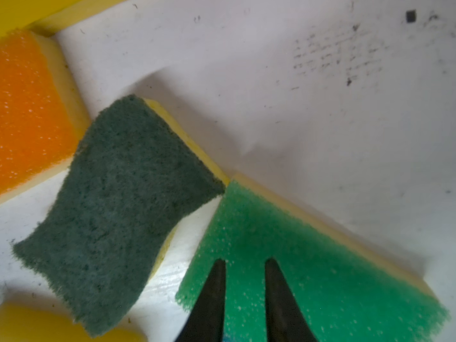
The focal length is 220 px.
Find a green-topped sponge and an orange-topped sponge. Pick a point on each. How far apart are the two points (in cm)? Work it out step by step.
Green-topped sponge: at (142, 176), depth ≈ 10.8 cm
Orange-topped sponge: at (13, 120), depth ≈ 11.8 cm
Difference across the image ≈ 8.0 cm
Depth difference = 11.8 − 10.8 = 1.0 cm
Total distance = √(difference across the image² + depth difference²) = √(8.0² + 1.0²) = 8.1 cm
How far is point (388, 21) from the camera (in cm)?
11.1
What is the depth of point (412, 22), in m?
0.109
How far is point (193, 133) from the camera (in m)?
0.125
